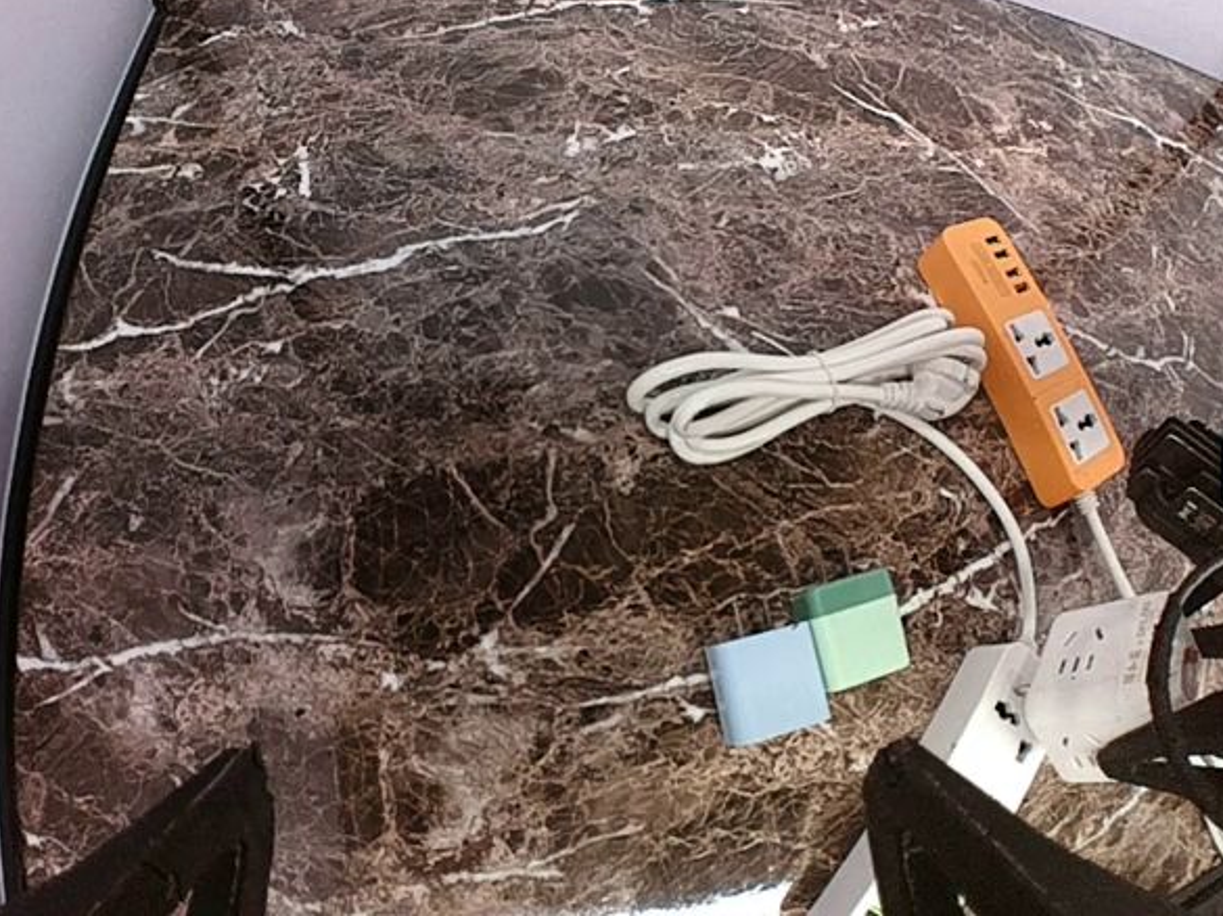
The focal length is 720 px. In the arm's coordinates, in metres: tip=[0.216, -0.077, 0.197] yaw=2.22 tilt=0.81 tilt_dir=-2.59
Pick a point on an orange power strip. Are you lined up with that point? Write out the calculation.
Orange power strip: pixel (1042, 392)
Spot straight below the gripper: (529, 730)
Error right in the image ≈ 0.257 m
Error up in the image ≈ 0.142 m
Image right, in the arm's axes = (cos(yaw), sin(yaw)) = (cos(2.22), sin(2.22)) = (-0.605, 0.797)
Image up, in the arm's axes = (-sin(yaw), cos(yaw)) = (-0.797, -0.605)
Move = error right * image right + error up * image up = 0.257 * (-0.605, 0.797) + 0.142 * (-0.797, -0.605) = (-0.269, 0.119) m
Goal = tip + move = (0.216, -0.077) + (-0.269, 0.119) = (-0.053, 0.042) m
Distance to move = sqrt((-0.269)^2 + 0.119^2) = 0.294 m
Lined up (within 0.02 m)? 0.294 >= 0.02, so no
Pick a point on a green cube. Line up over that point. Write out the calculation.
Green cube: pixel (851, 613)
Spot straight below the gripper: (529, 730)
Error right in the image ≈ 0.129 m
Error up in the image ≈ 0.041 m
Image right, in the arm's axes = (cos(yaw), sin(yaw)) = (cos(2.22), sin(2.22)) = (-0.605, 0.797)
Image up, in the arm's axes = (-sin(yaw), cos(yaw)) = (-0.797, -0.605)
Move = error right * image right + error up * image up = 0.129 * (-0.605, 0.797) + 0.041 * (-0.797, -0.605) = (-0.111, 0.078) m
Goal = tip + move = (0.216, -0.077) + (-0.111, 0.078) = (0.105, 0.001) m
Distance to move = sqrt((-0.111)^2 + 0.078^2) = 0.136 m
Lined up before moving (within 0.02 m)? 0.136 >= 0.02, so no
